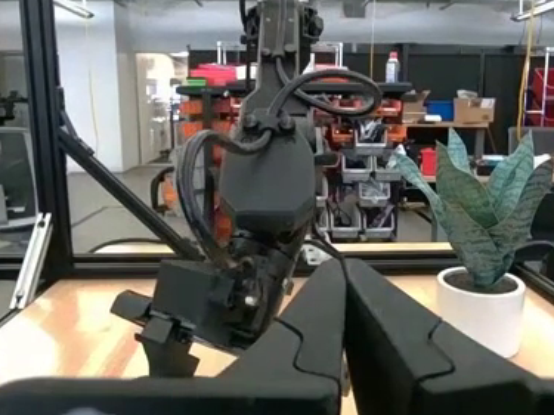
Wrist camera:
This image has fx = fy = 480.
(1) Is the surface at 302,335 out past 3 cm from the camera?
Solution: yes
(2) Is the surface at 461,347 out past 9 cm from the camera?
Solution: no
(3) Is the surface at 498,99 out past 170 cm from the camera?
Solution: yes
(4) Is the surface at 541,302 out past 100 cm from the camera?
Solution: no
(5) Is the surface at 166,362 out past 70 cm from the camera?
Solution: no
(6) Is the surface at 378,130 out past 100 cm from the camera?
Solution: yes
